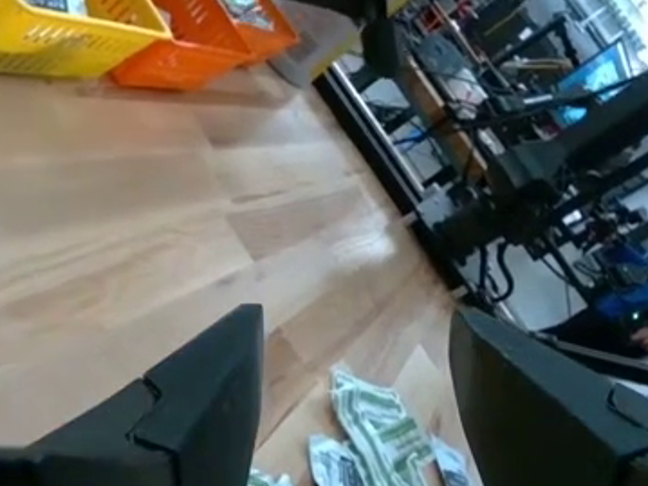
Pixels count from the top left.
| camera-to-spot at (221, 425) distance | 0.075 meters |
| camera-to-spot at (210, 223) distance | 0.380 meters |
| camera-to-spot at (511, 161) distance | 0.696 meters |
